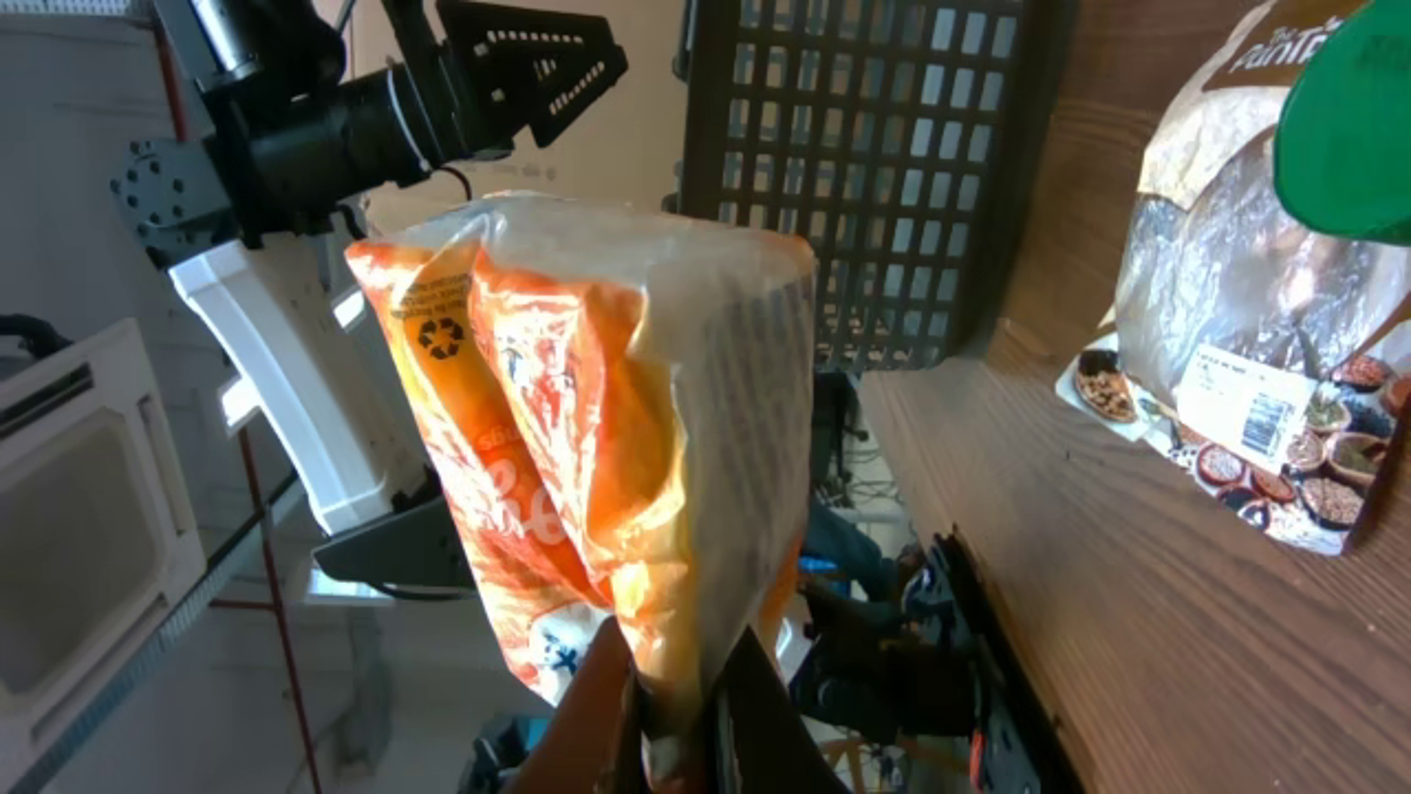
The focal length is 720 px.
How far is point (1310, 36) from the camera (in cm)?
26.5
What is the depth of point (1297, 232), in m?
0.27
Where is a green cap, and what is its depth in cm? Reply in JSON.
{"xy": [1345, 124], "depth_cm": 19.9}
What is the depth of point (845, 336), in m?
0.59
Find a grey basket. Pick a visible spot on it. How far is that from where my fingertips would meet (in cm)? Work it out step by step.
Where the fingertips would meet: at (698, 656), depth ≈ 9.5 cm
Grey basket: at (869, 102), depth ≈ 51.1 cm
Forward = object depth - fingertip depth = 51.1 - 9.5 = 41.6 cm
Right of the fingertips ≈ 12.2 cm
Down from the fingertips ≈ -24.4 cm
Distance = √(forward² + right² + down²) = √(41.6² + 12.2² + (-24.4)²) = 49.7 cm
